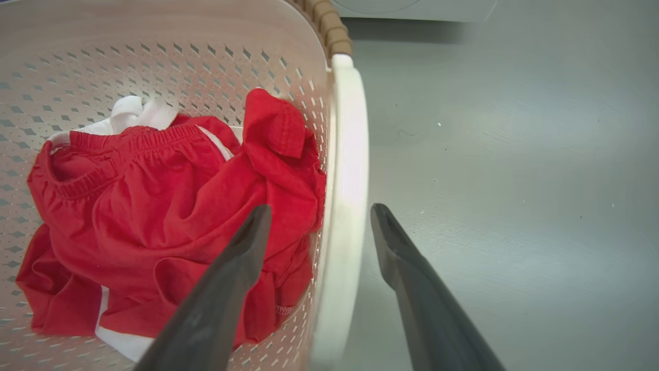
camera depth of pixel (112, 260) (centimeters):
17.7
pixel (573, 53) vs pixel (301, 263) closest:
pixel (301, 263)
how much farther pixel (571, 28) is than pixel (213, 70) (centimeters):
8.0
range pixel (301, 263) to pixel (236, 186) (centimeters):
7.5
